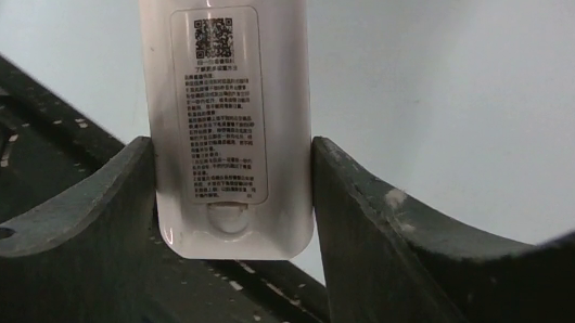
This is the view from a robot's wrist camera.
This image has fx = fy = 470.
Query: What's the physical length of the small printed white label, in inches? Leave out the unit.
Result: 2.1
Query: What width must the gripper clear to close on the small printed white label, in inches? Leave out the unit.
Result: 0.9
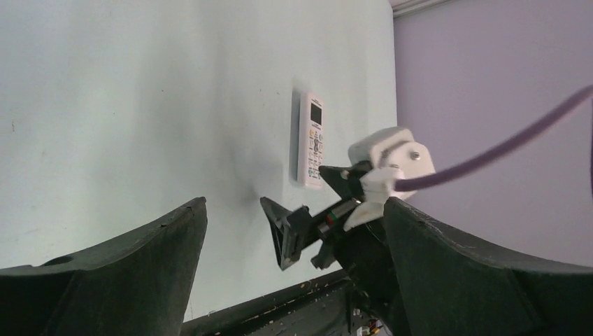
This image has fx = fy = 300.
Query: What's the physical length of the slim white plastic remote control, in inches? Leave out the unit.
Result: 5.1
